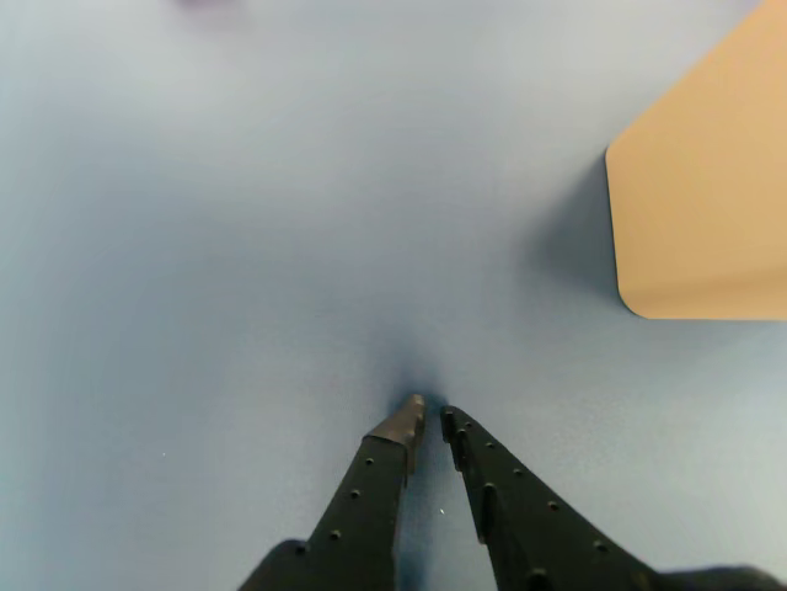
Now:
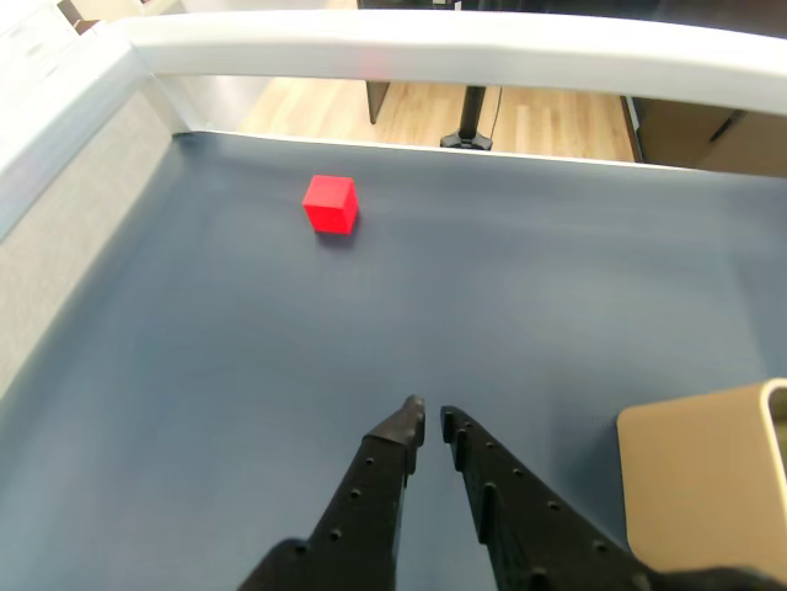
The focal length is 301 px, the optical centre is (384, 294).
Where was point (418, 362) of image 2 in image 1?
[328, 109]
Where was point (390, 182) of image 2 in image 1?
out of view
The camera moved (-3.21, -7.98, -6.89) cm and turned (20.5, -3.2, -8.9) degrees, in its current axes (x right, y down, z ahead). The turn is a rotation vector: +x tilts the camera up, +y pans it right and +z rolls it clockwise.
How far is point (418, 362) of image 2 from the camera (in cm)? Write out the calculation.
Match in image 1: (328, 109)
Lens distortion: small
Without the rotation = (328, 109) rotated by (-20.5, 3.2, 8.9) degrees = (369, 231)
Disparity in y = 231 - 362 = -131 px
Pixels from centre = 231 - 294 = -63 px
Depth = (focal length * move down - pixels from centre * move ahead) / disparity = (301 * (-7.98) - (-63) * (-6.89)) / (-131) = (-2401.98 - 434.07) / (-131) = -2836.05 / (-131) = 21.6 cm
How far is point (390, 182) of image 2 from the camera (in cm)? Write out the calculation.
Match in image 1: out of view, so can't triangulate
Depth ~ 27.3 cm
